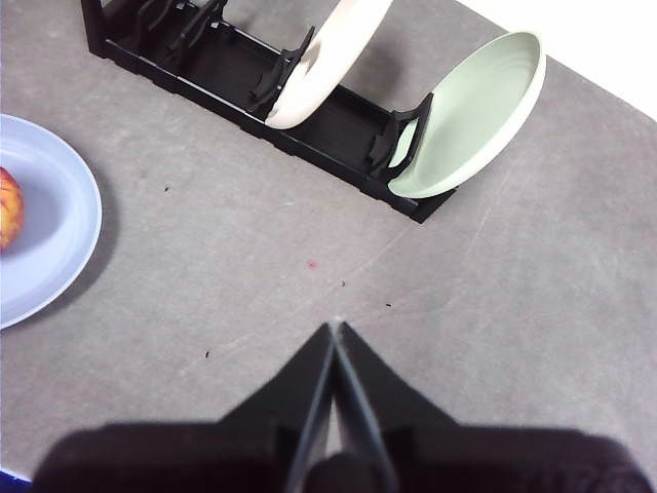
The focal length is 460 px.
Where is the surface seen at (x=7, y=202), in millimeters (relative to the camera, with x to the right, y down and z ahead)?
(-247, -32, 349)

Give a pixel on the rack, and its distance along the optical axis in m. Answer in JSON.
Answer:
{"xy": [258, 92], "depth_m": 0.514}

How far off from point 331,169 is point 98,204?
24.0 centimetres

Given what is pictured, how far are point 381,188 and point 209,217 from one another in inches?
7.50

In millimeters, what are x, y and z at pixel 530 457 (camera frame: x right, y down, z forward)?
(22, 25, 54)

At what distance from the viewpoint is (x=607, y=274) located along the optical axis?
2.014 feet

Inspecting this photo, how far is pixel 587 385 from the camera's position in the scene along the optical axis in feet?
1.739

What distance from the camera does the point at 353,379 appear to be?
95 mm

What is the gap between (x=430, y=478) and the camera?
0.173ft

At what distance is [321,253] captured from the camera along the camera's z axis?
19.19 inches

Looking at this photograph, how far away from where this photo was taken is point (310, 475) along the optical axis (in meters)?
0.088

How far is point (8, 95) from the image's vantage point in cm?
44.2

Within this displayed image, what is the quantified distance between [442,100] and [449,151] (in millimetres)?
107

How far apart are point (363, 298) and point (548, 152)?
15.26 inches

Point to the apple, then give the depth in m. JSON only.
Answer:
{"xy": [6, 209], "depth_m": 0.347}

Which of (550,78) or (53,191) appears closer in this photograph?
(53,191)

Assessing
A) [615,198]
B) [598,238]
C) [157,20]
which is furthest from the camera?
[615,198]

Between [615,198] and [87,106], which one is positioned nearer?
[87,106]

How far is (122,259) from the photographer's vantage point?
41.8 cm

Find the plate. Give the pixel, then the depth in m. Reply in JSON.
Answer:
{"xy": [46, 231], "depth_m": 0.406}
